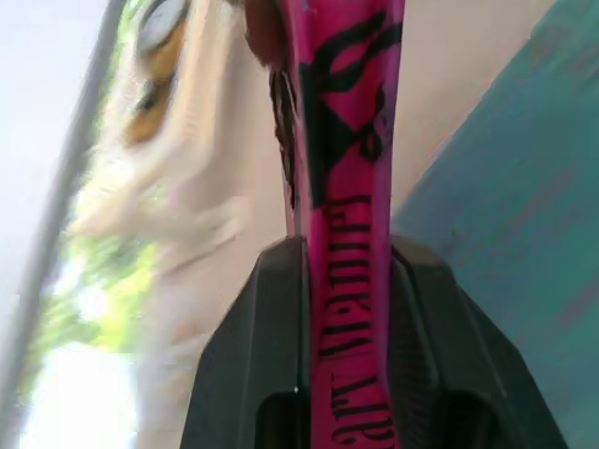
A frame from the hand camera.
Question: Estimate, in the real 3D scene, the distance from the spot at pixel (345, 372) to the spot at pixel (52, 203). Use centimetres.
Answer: Looks like 67.2 cm.

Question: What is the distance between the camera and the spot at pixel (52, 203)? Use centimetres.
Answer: It's 66.0 cm away.

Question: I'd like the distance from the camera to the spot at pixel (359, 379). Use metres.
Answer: 0.088 m from the camera.

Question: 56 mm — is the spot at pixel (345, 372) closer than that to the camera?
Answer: No.

